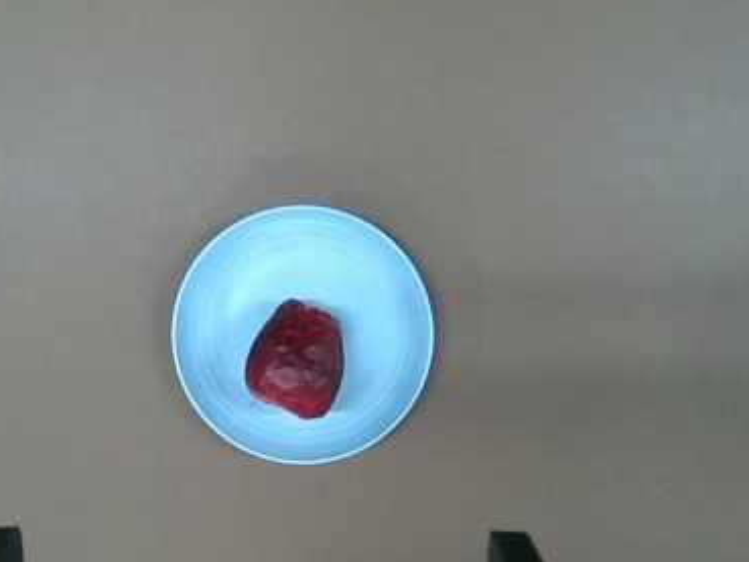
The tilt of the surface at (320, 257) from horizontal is 4 deg.
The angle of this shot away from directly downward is 7 deg.
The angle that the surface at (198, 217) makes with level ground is 0 deg.
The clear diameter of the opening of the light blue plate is 18.1cm.
